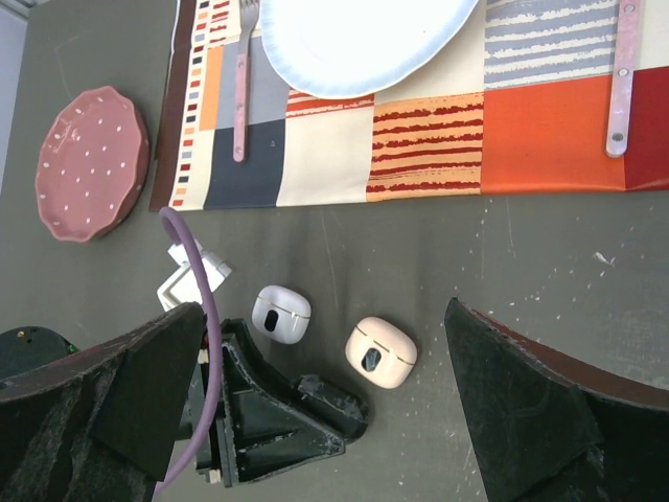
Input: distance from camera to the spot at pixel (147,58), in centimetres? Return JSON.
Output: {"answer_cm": 51.0}
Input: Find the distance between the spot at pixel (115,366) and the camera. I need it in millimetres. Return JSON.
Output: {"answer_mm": 89}
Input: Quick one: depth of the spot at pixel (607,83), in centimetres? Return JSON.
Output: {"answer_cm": 28.5}
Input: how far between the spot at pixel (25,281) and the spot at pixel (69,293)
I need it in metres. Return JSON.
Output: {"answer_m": 0.102}
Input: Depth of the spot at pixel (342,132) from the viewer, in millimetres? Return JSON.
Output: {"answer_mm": 372}
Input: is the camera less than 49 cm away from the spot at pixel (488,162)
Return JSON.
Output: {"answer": true}
